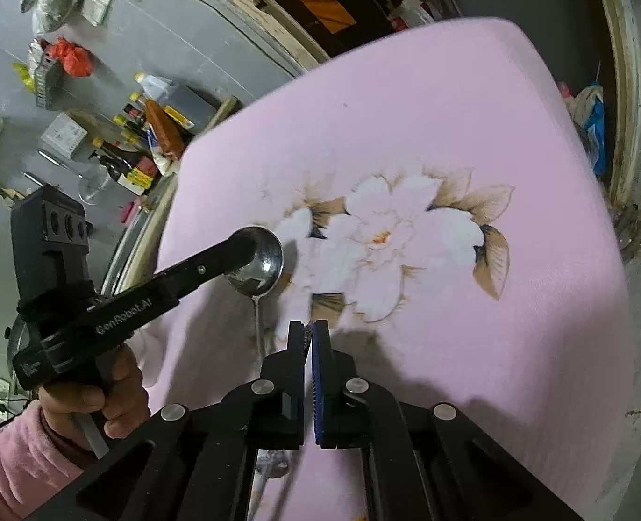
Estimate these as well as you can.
Find the distance between the cloth-covered table at (x=440, y=105) and the camera.
[A] 11.0 in [B] 6.2 in [C] 19.7 in
[B] 6.2 in
Does the camera see pixel (x=314, y=161) from a shorter distance than the spoon at (x=260, y=264)?
[A] No [B] Yes
[A] No
Would pixel (x=355, y=18) be more than 15 in from the camera in this shot?
[A] No [B] Yes
[B] Yes
Pixel (x=476, y=91) or pixel (x=155, y=32), farther from camera?
[A] pixel (x=155, y=32) [B] pixel (x=476, y=91)
[A] pixel (x=155, y=32)
How far into the scene is pixel (x=345, y=137), counting from the camera?
[A] 5.8 in [B] 4.0 in [C] 12.0 in [D] 8.3 in
[D] 8.3 in
What's the depth to pixel (x=456, y=396)?
[A] 2.0 in [B] 3.5 in [C] 6.1 in
[B] 3.5 in
